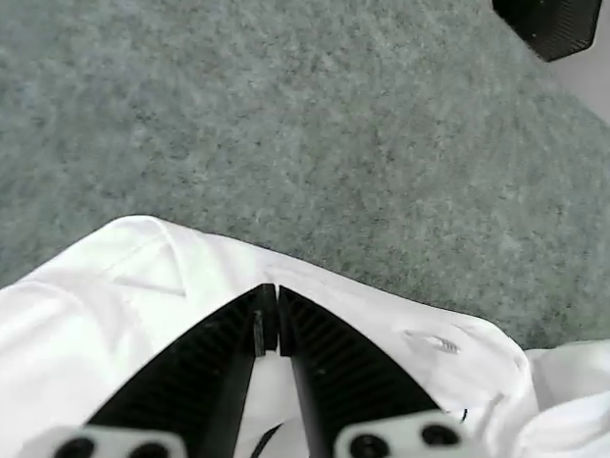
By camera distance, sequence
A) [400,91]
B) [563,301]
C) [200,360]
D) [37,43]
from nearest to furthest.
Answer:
[200,360] < [37,43] < [400,91] < [563,301]

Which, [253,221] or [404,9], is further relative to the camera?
[404,9]

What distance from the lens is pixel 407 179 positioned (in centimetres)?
20.4

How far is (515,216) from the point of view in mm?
234

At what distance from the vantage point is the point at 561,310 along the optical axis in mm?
245

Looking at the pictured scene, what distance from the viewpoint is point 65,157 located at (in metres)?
0.142

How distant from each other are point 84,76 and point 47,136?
0.077ft

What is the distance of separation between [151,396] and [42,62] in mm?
115

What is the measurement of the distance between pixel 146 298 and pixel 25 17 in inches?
3.82

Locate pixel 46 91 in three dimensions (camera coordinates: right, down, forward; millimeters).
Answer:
(-83, -44, 141)

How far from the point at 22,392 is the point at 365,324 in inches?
4.47

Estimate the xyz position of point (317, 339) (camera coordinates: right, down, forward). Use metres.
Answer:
(0.003, 0.027, 0.108)

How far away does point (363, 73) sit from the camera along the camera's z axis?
0.643 feet

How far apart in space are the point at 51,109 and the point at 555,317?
9.94 inches

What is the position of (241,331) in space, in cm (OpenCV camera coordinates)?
(-1.6, 2.6, 11.1)

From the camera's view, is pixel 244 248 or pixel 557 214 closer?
pixel 244 248

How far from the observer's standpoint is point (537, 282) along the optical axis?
9.40 inches

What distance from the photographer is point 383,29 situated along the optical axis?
0.661 ft

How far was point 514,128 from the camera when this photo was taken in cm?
23.6

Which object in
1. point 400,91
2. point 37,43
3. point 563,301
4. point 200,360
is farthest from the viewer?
point 563,301

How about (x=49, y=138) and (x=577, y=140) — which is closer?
(x=49, y=138)

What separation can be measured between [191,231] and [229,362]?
68 mm

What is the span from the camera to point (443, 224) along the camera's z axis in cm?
21.3
